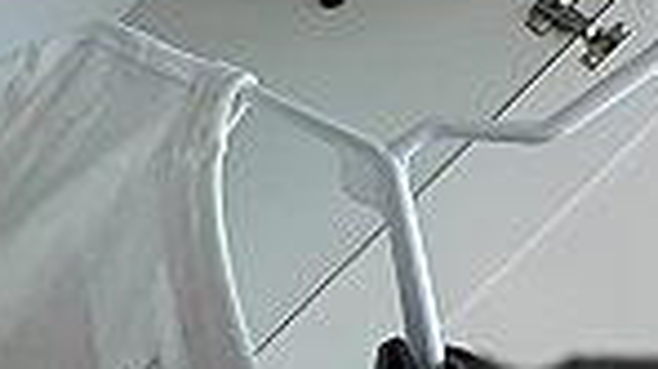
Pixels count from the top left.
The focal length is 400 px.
camera-to-spot at (429, 77) distance: 357 mm
viewer distance to the spot at (442, 95): 354 mm
lens-to-spot at (486, 95) distance: 345 mm
depth to the spot at (397, 24): 371 mm
